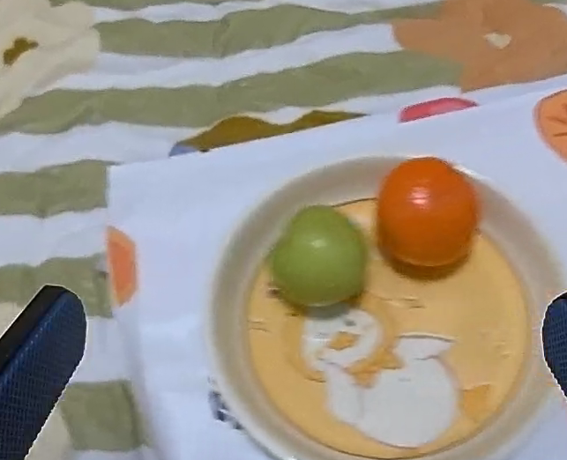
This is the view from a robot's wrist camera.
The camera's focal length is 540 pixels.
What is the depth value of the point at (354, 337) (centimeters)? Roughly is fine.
29 centimeters

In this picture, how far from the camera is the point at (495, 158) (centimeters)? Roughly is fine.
36 centimeters

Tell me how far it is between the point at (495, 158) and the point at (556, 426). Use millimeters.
192 millimeters

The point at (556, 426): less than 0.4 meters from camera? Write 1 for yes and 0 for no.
1

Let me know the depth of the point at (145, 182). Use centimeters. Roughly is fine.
38 centimeters

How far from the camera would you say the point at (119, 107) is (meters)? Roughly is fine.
0.68 meters

